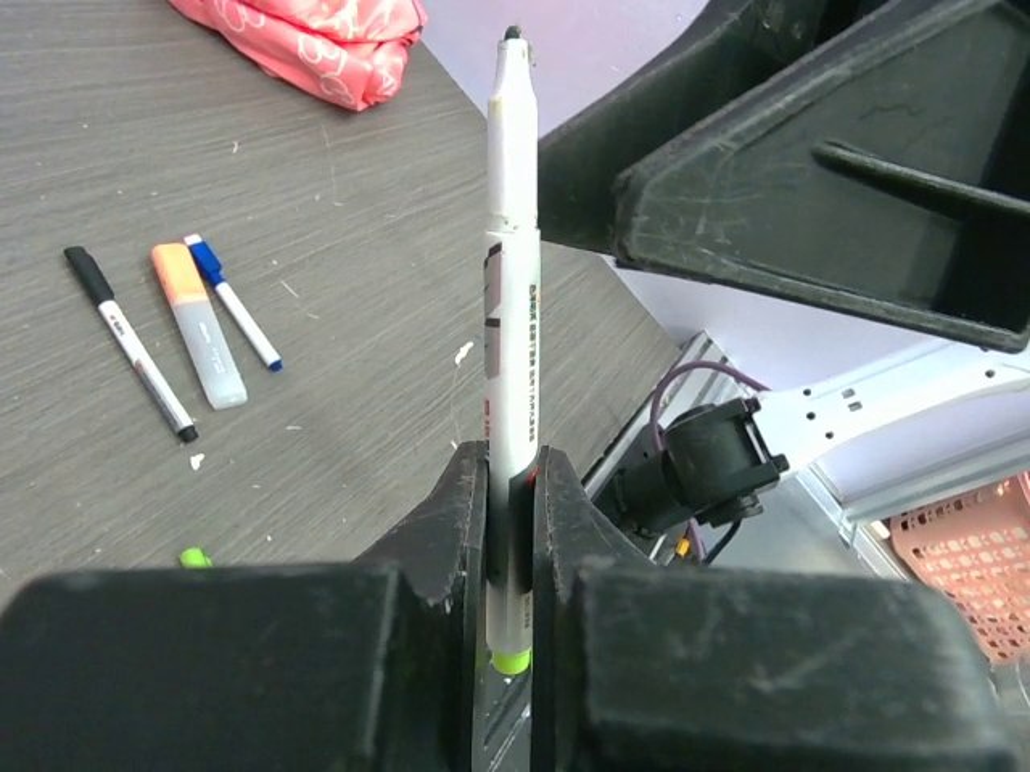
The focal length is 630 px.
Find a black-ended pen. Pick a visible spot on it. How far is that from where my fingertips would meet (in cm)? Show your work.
Where the fingertips would meet: at (505, 460), depth: about 14.9 cm
Black-ended pen: at (87, 272), depth: about 37.9 cm
Forward = object depth - fingertip depth = 37.9 - 14.9 = 23.0 cm
Right of the fingertips: about -25.8 cm
Down from the fingertips: about -8.8 cm
Straight-line distance = sqrt(forward^2 + right^2 + down^2) = sqrt(23.0^2 + (-25.8)^2 + (-8.8)^2) = 35.7 cm
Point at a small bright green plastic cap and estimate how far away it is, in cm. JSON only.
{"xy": [506, 663], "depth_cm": 12.6}
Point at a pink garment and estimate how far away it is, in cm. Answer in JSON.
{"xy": [341, 49], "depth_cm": 55.3}
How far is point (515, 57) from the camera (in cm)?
9.6
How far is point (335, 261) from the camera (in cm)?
50.8
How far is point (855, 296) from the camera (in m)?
0.107
